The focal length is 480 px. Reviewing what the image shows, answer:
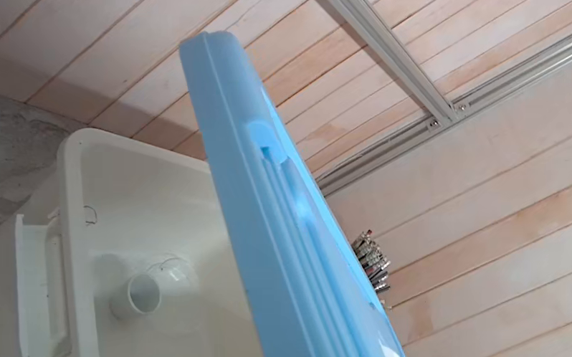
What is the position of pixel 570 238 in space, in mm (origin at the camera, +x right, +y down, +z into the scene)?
(486, 97, 759)

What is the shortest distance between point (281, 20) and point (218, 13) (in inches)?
3.18

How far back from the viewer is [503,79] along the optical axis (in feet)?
2.76

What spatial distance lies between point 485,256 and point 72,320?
0.69m

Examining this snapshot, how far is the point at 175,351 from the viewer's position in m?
0.64

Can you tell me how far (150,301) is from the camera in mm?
599

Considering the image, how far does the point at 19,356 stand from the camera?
0.35 meters

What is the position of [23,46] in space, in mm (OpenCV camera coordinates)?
(-265, -132, 552)

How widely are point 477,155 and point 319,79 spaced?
0.35 m

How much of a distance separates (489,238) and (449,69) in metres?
0.29

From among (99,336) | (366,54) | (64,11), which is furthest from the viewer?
(366,54)

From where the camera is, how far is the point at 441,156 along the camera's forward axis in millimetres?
909

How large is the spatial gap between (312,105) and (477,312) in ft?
1.47

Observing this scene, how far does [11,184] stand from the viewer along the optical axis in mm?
566

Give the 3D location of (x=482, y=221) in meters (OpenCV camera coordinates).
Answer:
(0.364, 0.074, 0.846)

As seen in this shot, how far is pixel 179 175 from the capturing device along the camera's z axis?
0.53 metres

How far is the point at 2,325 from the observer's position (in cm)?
43.1

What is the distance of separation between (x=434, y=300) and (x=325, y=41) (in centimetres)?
49.2

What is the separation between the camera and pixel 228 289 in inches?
26.01

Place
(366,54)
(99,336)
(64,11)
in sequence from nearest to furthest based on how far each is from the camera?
(64,11), (99,336), (366,54)

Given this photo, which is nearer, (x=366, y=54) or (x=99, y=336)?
(x=99, y=336)

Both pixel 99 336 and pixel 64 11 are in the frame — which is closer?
pixel 64 11
